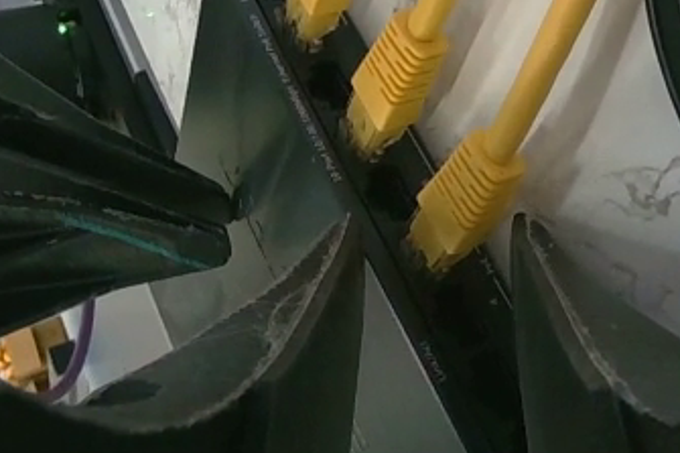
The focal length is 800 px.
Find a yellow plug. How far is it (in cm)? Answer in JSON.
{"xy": [465, 198], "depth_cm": 14.0}
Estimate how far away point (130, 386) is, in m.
0.075
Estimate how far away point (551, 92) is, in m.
0.138
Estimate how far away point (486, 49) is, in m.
0.151
